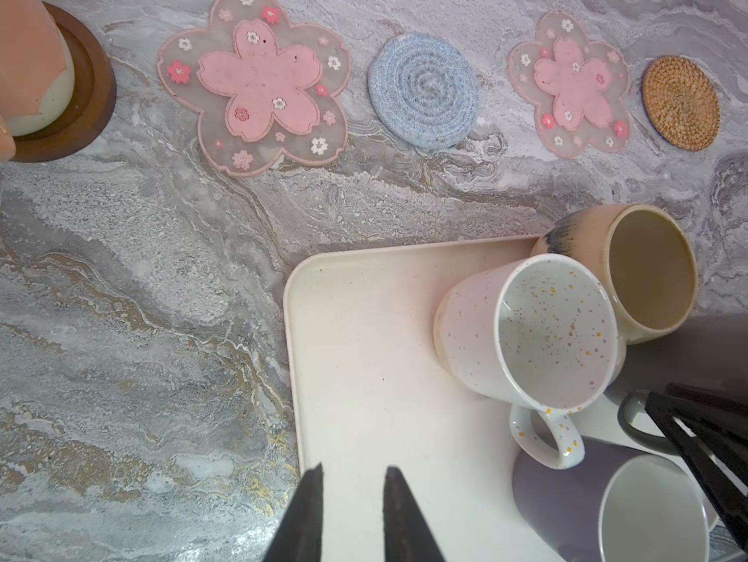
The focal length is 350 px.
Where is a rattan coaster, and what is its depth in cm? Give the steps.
Pixel: (679, 96)
Edge pixels: (659, 58), (704, 147)
Span in pixels = √((704 − 659)² + (147 − 58)²) = 100 px
Physical span ≈ 10.9 cm
Depth = focal length × physical span / span in pixels = 350 × 10.9 / 100 = 38.1 cm
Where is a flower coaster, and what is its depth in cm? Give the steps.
Pixel: (258, 72)
Edge pixels: (198, 125), (341, 39)
Span in pixels = √((341 − 198)² + (125 − 39)²) = 167 px
Physical span ≈ 14.5 cm
Depth = focal length × physical span / span in pixels = 350 × 14.5 / 167 = 30.4 cm
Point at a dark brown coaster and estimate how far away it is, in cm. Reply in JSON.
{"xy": [67, 135], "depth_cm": 24.2}
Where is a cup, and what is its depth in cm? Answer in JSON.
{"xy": [526, 335], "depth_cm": 28.9}
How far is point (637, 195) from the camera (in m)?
0.372
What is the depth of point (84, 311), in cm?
24.0
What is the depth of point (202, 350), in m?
0.254
